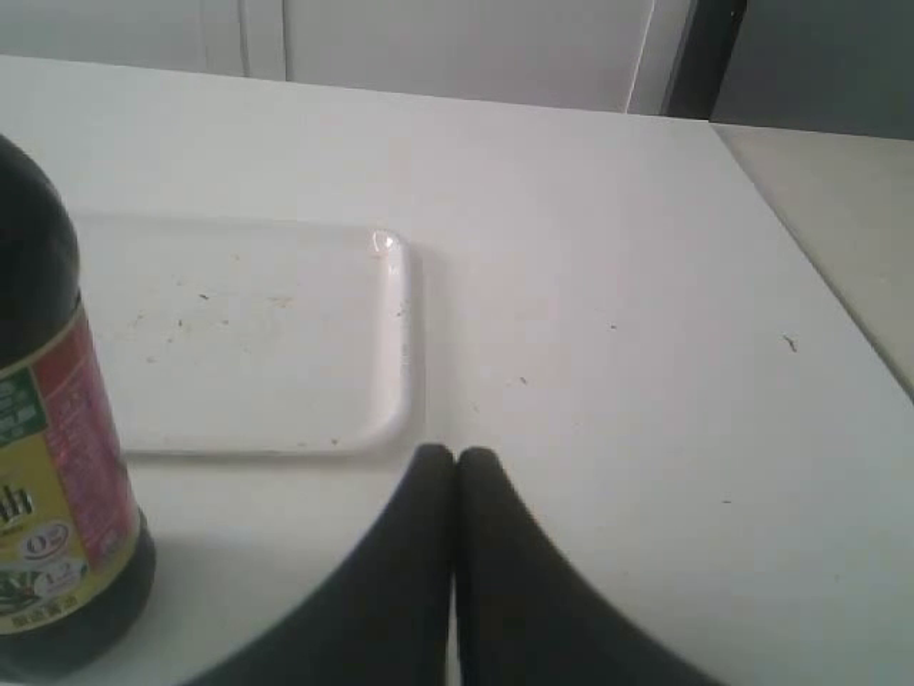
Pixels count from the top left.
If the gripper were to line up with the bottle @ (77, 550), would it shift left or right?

left

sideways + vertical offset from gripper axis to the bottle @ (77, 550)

left by 10.6 centimeters and down by 6.2 centimeters

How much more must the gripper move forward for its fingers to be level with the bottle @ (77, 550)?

6.6 centimeters

